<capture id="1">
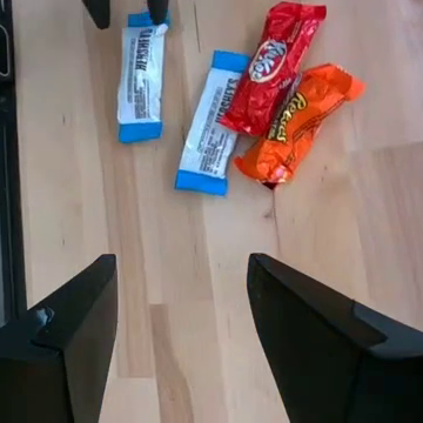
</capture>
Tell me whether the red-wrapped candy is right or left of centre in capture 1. Right.
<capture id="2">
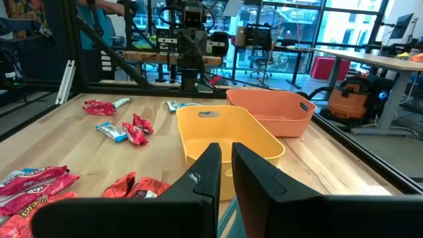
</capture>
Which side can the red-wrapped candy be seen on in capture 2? Left.
